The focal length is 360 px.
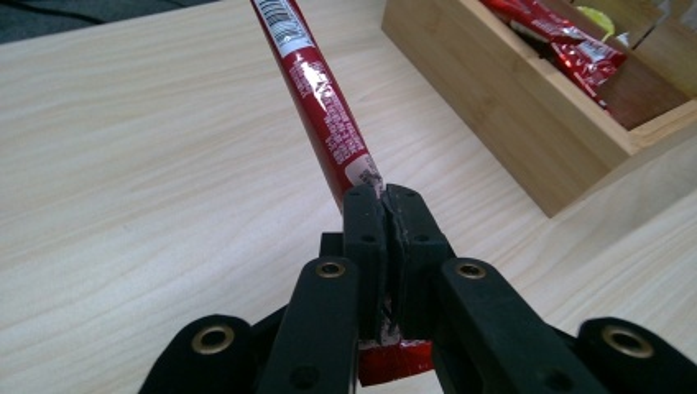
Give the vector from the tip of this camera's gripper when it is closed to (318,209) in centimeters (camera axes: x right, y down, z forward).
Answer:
(-3.0, 0.0, 12.2)

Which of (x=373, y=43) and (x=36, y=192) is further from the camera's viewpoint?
(x=373, y=43)

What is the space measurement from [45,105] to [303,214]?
205 millimetres

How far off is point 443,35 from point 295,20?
17.0cm

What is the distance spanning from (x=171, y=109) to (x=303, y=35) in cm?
16.9

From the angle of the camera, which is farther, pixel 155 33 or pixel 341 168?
pixel 155 33

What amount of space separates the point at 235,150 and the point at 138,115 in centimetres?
7.8

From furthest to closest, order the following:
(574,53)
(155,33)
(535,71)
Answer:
(155,33) > (574,53) > (535,71)

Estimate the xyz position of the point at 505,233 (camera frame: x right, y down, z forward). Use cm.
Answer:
(10.6, 2.5, 24.2)

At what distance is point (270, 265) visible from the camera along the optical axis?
8.40 inches

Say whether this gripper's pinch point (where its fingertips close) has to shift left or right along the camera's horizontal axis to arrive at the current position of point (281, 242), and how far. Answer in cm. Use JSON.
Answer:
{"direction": "left", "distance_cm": 5.1}

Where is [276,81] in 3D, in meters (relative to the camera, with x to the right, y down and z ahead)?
(-0.059, -0.095, 0.293)

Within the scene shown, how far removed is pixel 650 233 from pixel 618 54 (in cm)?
12.9

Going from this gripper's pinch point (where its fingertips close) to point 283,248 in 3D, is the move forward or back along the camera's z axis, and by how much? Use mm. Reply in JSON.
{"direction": "forward", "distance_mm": 106}

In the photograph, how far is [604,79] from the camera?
0.24m

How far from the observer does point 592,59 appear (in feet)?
0.78

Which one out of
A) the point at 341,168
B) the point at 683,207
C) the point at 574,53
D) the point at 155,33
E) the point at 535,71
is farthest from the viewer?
the point at 155,33

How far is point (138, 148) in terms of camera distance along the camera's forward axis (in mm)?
245

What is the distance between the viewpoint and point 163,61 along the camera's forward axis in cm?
29.0

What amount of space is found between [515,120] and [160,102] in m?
0.26

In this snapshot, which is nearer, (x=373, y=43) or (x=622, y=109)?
(x=622, y=109)

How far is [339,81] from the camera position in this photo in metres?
0.30

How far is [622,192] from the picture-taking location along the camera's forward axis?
27.1cm

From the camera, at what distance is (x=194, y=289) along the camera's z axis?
20.1cm

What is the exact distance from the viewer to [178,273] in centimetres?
20.5

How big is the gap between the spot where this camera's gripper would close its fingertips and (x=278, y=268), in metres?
0.12

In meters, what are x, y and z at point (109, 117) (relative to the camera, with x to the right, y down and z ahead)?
(-0.173, -0.058, 0.256)
